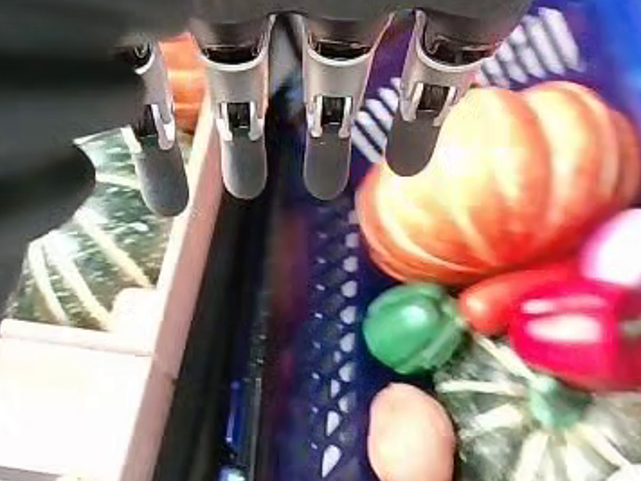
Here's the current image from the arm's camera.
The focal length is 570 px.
Depth estimate for the spot at pixel (251, 85), please. From the viewpoint of this photo, the spot at pixel (251, 85) is 14.9cm away.
How far does the camera sit from the spot at pixel (465, 476)? As far as I can tell, the spot at pixel (465, 476) is 46.6cm from the camera.
the depth at the spot at pixel (258, 411)? The picture puts the spot at pixel (258, 411) at a depth of 38.7cm.
